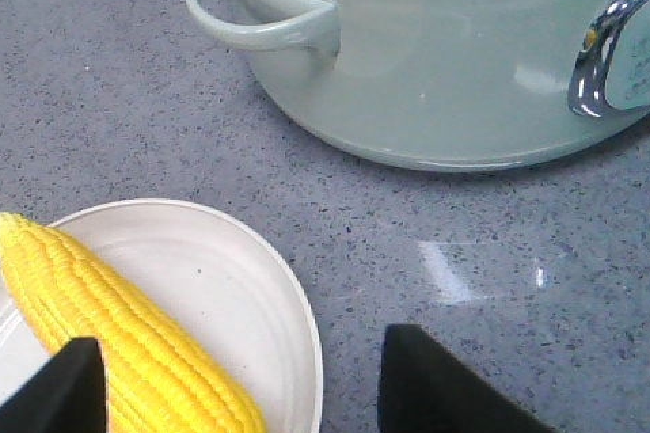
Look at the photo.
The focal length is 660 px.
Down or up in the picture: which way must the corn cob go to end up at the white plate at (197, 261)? Up
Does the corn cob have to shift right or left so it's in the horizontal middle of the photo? Right
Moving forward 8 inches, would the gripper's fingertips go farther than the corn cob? Yes
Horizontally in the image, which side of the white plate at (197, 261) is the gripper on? Right
